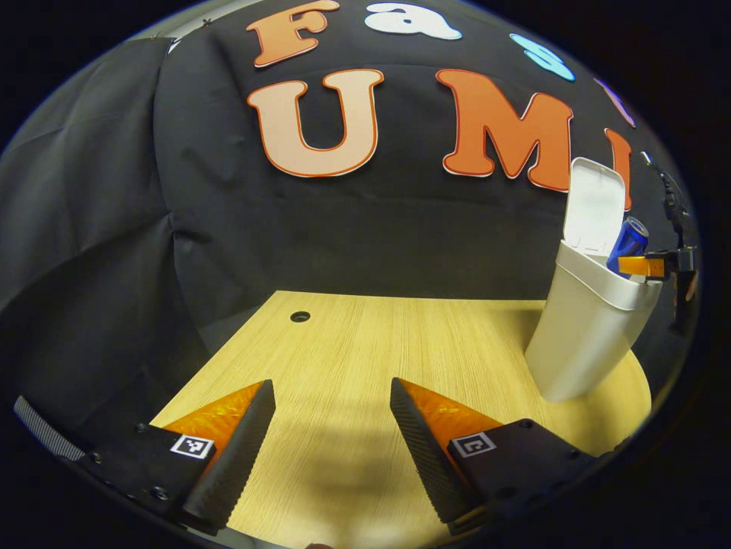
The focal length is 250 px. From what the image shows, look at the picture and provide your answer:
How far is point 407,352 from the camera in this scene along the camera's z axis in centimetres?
43.8

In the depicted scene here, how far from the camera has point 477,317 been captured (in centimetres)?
52.6

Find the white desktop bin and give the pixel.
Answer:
(584, 336)

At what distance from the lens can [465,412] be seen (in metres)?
0.093

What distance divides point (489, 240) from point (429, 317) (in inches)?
9.40

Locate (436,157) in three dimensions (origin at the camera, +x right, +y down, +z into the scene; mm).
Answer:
(146, -255, 412)

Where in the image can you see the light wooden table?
(378, 343)

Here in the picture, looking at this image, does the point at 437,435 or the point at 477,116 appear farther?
the point at 477,116

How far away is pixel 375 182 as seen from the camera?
1.516ft

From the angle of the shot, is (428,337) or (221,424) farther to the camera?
(428,337)

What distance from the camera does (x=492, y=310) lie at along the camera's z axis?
0.545 m

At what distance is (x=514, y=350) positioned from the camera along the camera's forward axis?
417mm

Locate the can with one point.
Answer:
(630, 236)

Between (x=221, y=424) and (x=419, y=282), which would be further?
(x=419, y=282)

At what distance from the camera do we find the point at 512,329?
1.565 feet

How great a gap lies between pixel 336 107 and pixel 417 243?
371 millimetres

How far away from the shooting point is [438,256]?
0.542 metres

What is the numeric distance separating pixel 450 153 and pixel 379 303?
1.356 ft

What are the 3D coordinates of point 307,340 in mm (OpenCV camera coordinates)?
(-113, 149, 457)

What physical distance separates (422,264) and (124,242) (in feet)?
2.341
